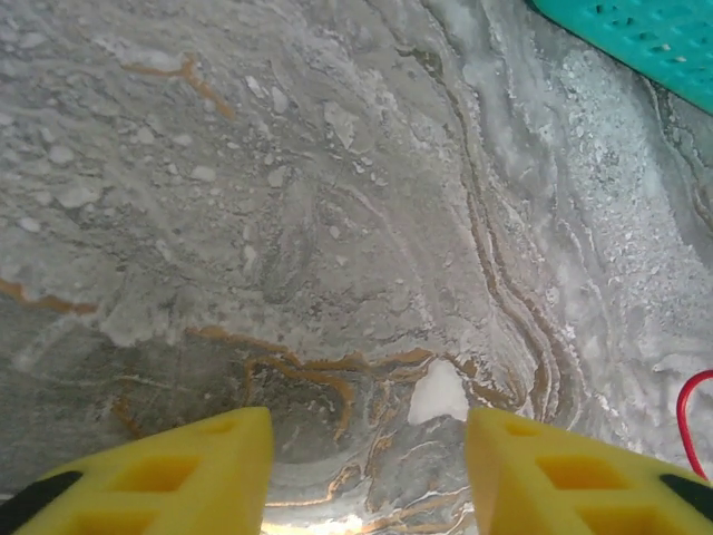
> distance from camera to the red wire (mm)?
About 189 millimetres
